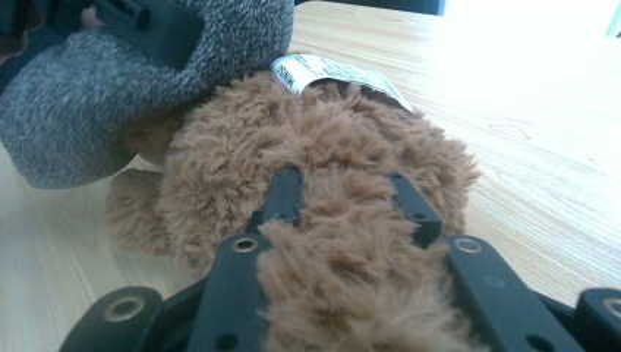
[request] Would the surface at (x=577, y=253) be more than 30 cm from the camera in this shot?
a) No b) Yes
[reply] a
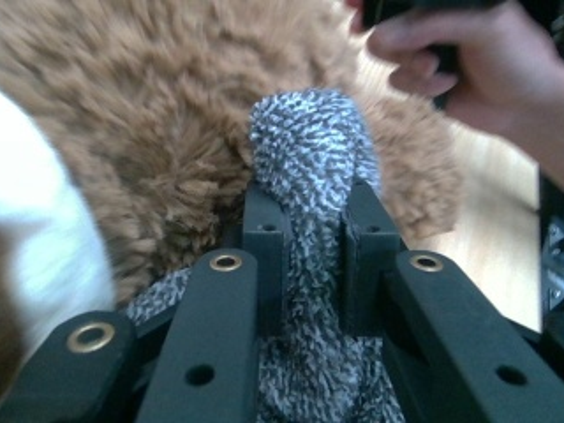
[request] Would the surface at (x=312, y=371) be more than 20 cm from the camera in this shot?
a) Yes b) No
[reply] b
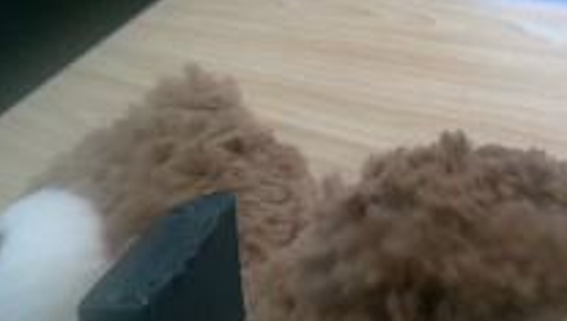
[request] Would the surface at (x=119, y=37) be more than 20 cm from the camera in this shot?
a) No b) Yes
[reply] b
